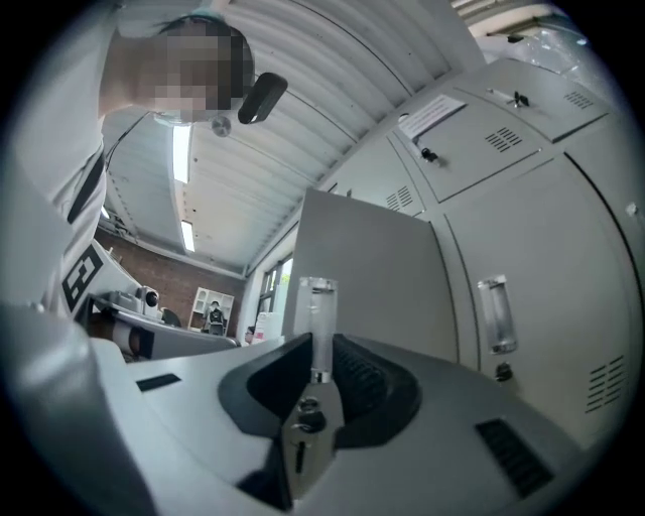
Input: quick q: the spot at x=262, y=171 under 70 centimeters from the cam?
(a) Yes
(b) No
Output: b
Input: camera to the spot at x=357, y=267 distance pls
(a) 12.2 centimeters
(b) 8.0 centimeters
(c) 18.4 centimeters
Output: c
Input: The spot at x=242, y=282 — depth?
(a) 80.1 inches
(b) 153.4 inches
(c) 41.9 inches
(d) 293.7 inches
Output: b
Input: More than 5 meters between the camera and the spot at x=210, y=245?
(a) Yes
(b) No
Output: b
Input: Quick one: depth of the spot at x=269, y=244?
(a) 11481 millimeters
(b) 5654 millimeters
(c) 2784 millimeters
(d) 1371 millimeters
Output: c
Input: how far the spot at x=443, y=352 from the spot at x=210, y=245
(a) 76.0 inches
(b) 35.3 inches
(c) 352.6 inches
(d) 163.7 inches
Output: d
